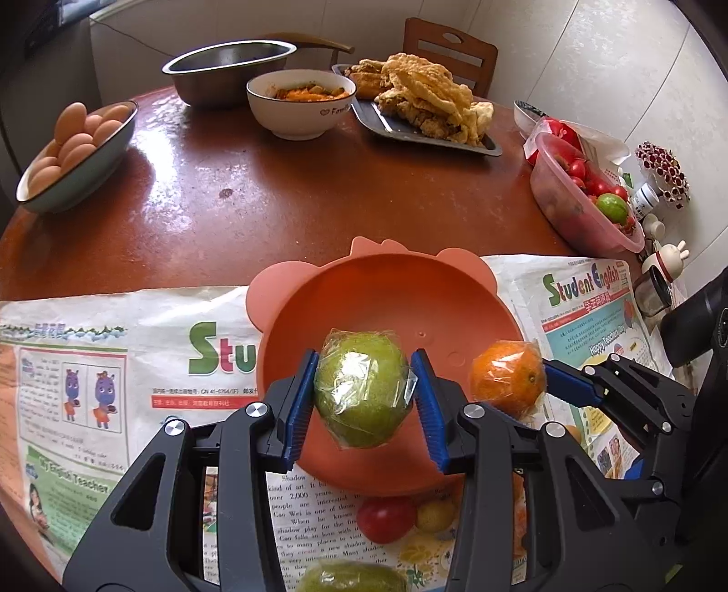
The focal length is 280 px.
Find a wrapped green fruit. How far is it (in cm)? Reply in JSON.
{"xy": [362, 386], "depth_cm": 9.0}
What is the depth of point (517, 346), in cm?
11.4
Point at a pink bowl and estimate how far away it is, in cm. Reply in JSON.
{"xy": [410, 301], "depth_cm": 17.5}
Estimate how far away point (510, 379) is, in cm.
10.5
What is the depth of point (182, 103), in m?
0.28
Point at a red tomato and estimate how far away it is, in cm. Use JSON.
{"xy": [386, 518], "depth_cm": 9.8}
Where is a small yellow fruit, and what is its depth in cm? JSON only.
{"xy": [434, 514], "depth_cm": 10.4}
